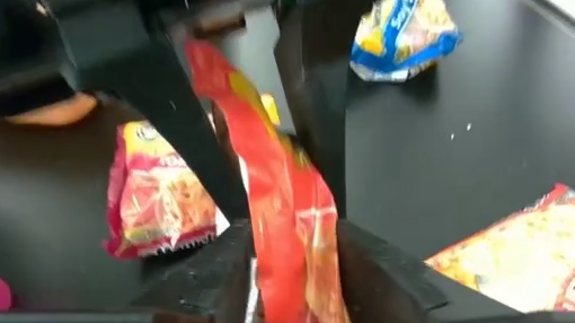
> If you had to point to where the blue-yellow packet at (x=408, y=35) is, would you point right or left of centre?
right
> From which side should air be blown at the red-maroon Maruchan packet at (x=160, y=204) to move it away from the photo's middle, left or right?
right
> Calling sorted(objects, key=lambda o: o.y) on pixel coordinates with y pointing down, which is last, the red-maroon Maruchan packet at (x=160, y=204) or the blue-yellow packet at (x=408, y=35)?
the red-maroon Maruchan packet
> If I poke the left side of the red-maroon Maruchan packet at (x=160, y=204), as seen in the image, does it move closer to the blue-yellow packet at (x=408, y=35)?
yes
